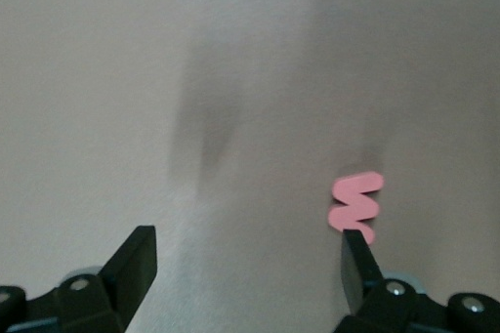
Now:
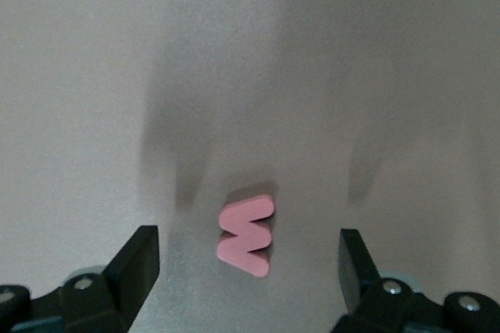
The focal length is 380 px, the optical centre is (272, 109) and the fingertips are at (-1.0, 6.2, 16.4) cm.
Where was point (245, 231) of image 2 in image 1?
[355, 201]
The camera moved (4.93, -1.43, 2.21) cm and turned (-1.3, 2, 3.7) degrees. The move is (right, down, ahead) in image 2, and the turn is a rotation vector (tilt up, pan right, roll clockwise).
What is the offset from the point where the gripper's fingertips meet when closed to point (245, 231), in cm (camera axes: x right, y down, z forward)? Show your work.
In image 1: (355, 201)
Lens distortion: small
Without the rotation = (355, 201) rotated by (1.3, -2, -3.7) degrees = (346, 186)
Shift in x = 346 - 245 = 101 px
Pixels from centre = 346 - 272 = 74 px
Depth = (focal length · move right - pixels from centre · move ahead) / shift = (380 · 4.93 - 74 · 2.21) / 101 = (1873.4 - 163.54) / 101 = 1709.86 / 101 = 16.9 cm
Right of the camera = (x - centre x) · depth / focal length = (245 - 272) · 16.9 / 380 = -1.2 cm
Down from the camera = (y - centre y) · depth / focal length = (231 - 109) · 16.9 / 380 = 5.4 cm
From the fingertips = (right, down, depth) - fingertips = (-1.2, 5.4, 16.9) - (-1.0, 6.2, 16.4) = (-0.2, -0.8, 0.5) cm
Is that point where the fingertips would close? maybe
